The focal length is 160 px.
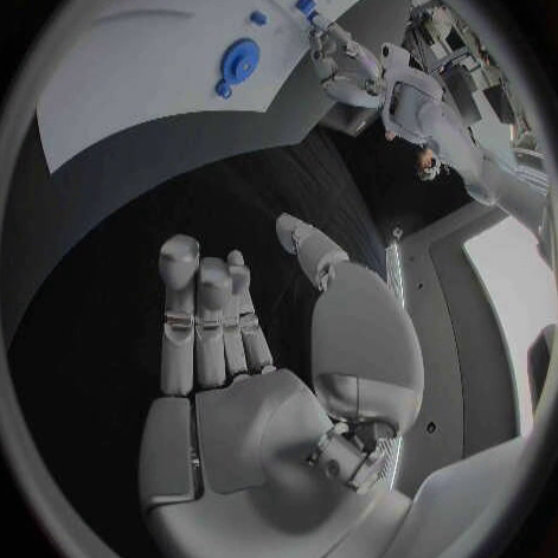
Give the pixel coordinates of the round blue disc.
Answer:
(238, 65)

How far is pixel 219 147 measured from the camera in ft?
1.012

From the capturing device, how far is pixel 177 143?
0.197m

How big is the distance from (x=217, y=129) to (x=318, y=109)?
46.7 cm

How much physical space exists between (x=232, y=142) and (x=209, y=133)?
0.104 metres

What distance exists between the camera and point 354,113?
102.3cm

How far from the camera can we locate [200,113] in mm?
183

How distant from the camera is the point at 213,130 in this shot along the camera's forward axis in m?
0.245

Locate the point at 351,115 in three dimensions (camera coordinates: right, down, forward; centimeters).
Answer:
(64.0, -114.9, 103.9)

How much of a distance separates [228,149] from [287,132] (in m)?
0.292

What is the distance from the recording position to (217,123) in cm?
23.5

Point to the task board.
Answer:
[139, 66]

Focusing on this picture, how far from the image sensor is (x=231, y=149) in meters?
0.357

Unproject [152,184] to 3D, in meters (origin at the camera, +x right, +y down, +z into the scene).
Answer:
(-0.233, -0.140, 0.218)

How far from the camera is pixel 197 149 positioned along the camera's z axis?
25.4cm
